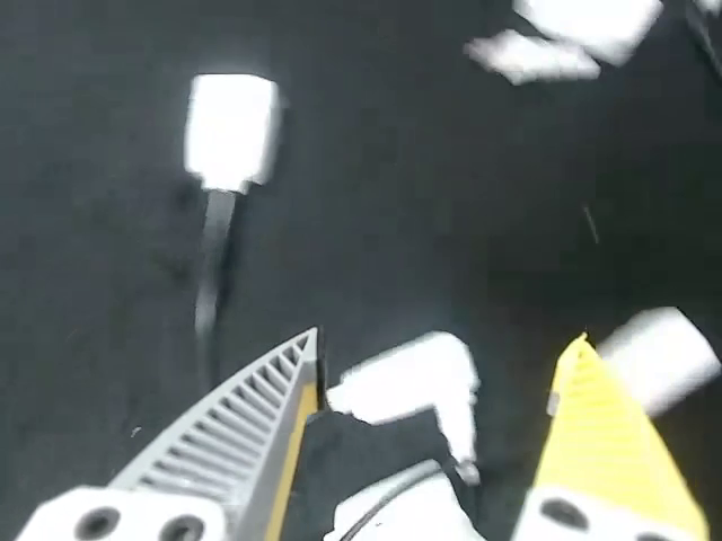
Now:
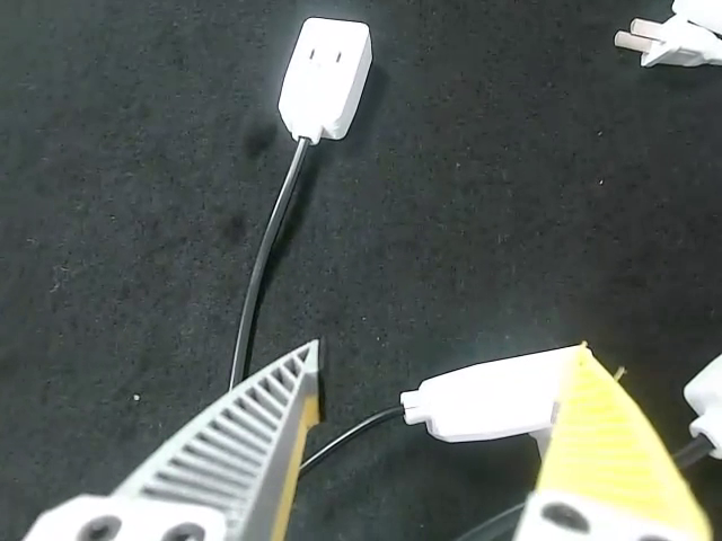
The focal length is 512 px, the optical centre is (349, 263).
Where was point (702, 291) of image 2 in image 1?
[548, 264]
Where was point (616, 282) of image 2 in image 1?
[484, 271]
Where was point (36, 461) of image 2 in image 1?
hidden
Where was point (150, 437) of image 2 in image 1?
hidden
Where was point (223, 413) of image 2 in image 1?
on the gripper
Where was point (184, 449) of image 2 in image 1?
on the gripper
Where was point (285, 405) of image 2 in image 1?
on the gripper
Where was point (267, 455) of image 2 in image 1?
on the gripper
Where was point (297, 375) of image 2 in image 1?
on the gripper
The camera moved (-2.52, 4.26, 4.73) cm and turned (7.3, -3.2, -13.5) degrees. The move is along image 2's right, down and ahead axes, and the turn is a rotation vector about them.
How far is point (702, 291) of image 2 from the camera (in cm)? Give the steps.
In image 1: (548, 264)
Lens distortion: small
With the camera's turn undone = (548, 264) rotated by (-7.3, 3.2, 13.5) degrees = (571, 382)
Parallax in x = 571 - 702 = -131 px
Pixels from centre = 571 - 349 = 222 px
Depth = (focal length * move right - pixels from centre * move ahead) / parallax = (512 * (-2.52) - 222 * 4.73) / (-131) = (-1290.24 - 1050.06) / (-131) = -2340.3 / (-131) = 17.9 cm
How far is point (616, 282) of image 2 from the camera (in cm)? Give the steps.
In image 1: (484, 271)
Lens distortion: small
With the camera's turn undone = (484, 271) rotated by (-7.3, 3.2, 13.5) degrees = (503, 373)
Parallax in x = 503 - 616 = -113 px
Pixels from centre = 503 - 349 = 154 px
Depth = (focal length * move right - pixels from centre * move ahead) / parallax = (512 * (-2.52) - 154 * 4.73) / (-113) = (-1290.24 - 728.42) / (-113) = -2018.66 / (-113) = 17.9 cm
